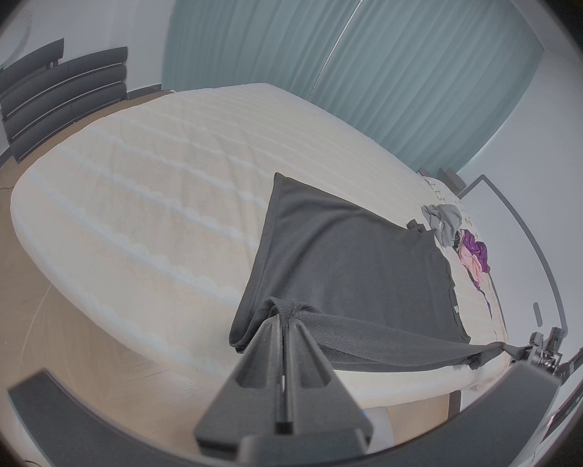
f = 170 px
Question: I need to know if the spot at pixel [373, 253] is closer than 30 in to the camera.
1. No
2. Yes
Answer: 2

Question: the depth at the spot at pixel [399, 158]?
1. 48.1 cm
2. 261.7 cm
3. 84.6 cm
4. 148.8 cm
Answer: 4

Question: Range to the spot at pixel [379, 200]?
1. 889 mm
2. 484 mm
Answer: 2

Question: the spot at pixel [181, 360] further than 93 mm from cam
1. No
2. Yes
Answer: 2

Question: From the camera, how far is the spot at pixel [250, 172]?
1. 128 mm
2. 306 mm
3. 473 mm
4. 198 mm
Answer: 2

